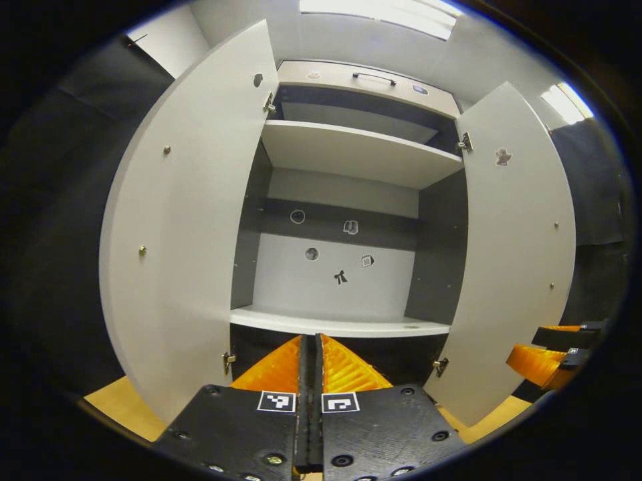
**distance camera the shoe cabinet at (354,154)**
42.9 cm

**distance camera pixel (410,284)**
56.4 cm

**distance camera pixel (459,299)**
33.3 cm

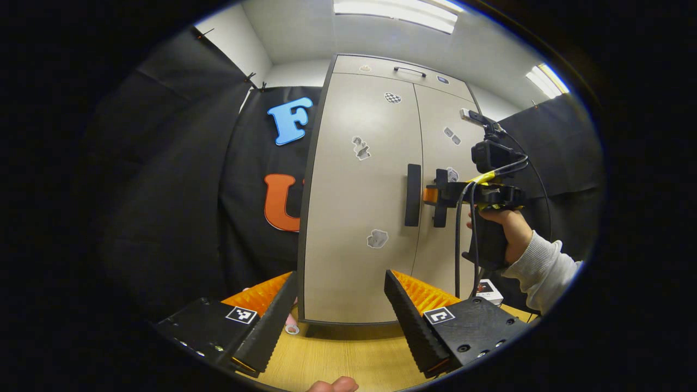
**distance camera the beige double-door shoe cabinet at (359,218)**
34.6 cm

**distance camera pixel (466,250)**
34.8 cm

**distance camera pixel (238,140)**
73.9 cm

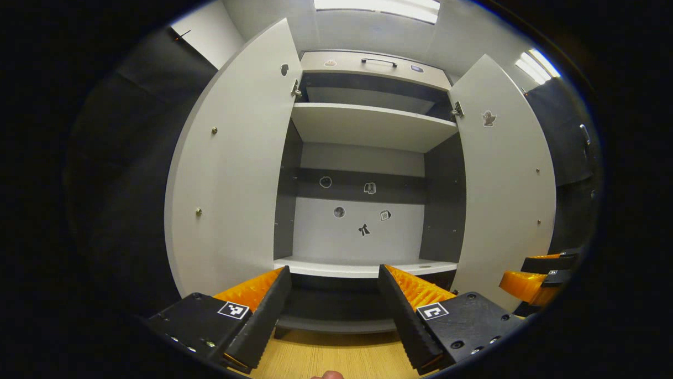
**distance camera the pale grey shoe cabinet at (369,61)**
37.2 cm

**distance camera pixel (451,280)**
30.4 cm

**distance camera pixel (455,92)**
32.5 cm

